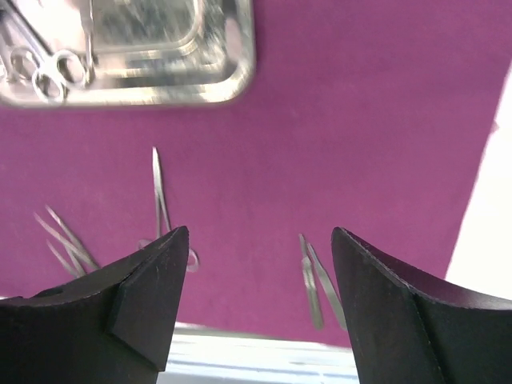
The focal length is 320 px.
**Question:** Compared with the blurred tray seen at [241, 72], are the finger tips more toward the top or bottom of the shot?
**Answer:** Bottom

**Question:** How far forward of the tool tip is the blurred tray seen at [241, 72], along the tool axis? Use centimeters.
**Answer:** About 13.1 centimeters

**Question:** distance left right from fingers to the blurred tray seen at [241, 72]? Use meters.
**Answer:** 0.014 meters left

